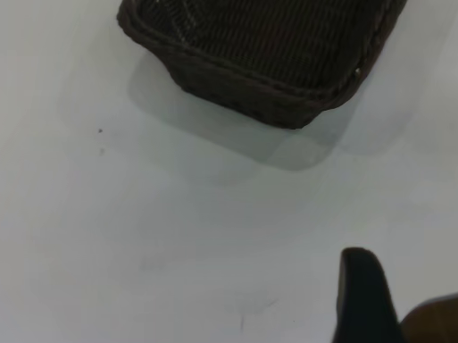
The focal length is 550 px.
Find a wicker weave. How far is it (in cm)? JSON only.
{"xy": [271, 30], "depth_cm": 51.8}
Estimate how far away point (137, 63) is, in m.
0.521
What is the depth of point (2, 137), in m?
0.486
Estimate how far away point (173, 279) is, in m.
0.423
